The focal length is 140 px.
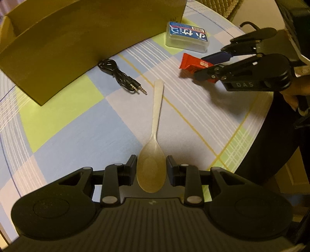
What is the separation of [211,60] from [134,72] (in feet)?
0.411

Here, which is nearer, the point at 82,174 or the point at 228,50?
the point at 82,174

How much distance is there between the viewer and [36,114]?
0.170 meters

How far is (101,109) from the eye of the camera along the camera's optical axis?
0.613ft

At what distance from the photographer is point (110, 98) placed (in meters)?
0.192

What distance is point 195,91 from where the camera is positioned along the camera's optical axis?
214 millimetres

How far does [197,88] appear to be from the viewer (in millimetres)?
216

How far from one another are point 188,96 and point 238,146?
11.2 centimetres

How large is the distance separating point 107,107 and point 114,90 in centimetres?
2.7

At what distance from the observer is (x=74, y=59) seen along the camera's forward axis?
15.7 cm

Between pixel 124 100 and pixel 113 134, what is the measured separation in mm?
51

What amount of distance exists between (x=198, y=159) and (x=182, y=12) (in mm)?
281

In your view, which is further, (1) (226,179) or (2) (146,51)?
(2) (146,51)

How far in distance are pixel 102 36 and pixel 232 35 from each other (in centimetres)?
32.8

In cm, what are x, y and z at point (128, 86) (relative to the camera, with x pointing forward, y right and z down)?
(19.3, -3.6, -5.6)

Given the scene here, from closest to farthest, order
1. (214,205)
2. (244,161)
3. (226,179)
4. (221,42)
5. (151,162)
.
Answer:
(214,205), (226,179), (151,162), (244,161), (221,42)

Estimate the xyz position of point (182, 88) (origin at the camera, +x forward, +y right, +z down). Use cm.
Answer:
(21.2, 4.2, -5.9)

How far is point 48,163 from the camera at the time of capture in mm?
155

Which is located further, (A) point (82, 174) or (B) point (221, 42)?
(B) point (221, 42)

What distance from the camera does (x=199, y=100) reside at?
210 millimetres

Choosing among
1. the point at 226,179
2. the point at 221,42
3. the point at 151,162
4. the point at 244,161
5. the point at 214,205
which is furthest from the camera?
the point at 221,42

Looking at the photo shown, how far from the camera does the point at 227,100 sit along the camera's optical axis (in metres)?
0.220

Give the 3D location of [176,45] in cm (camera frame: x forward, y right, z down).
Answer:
(23.1, 4.0, -14.9)
